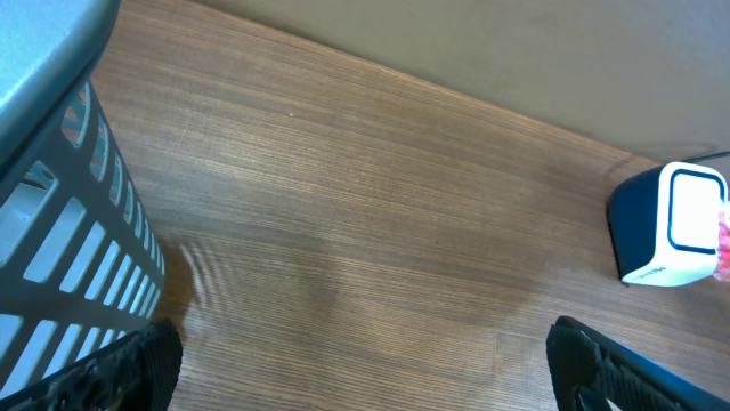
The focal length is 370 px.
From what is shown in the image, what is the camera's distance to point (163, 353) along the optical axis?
0.088 meters

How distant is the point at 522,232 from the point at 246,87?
342 mm

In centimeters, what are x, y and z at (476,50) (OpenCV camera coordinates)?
(12.3, -17.5, 41.3)

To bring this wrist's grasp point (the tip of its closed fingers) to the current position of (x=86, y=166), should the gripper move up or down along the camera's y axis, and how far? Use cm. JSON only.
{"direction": "up", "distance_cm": 4.8}

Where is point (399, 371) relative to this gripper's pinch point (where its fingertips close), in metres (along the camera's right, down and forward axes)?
(0.030, 0.112, 0.231)

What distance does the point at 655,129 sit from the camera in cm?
46.3

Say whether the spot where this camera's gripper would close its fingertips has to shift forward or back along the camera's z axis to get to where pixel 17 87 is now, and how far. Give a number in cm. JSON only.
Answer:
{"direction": "back", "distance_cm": 2.0}

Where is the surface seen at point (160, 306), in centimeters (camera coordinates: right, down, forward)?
(-16.9, 8.2, 30.2)

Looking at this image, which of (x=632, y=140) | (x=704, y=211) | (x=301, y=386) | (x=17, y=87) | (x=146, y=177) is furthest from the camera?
(x=632, y=140)

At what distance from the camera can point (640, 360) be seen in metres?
0.070

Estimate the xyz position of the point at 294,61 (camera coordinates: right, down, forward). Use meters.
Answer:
(-0.083, -0.168, 0.427)

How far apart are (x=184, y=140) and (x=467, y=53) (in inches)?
12.51

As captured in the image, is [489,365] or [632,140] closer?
[489,365]

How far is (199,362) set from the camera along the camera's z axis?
0.293 meters

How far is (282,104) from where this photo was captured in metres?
0.402

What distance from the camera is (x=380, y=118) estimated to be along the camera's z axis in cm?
42.4

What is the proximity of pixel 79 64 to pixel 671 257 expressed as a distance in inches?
18.82

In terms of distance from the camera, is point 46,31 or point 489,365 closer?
point 46,31

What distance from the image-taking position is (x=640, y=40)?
36.4cm

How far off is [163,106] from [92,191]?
0.269 m

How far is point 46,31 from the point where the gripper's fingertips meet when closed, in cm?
10.1

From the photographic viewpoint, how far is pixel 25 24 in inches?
3.13

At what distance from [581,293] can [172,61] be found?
50.5 cm

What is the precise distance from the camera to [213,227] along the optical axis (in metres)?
0.336

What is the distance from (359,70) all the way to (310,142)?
0.394 ft

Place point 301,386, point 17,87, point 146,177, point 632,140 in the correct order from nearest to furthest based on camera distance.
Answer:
point 17,87, point 301,386, point 146,177, point 632,140
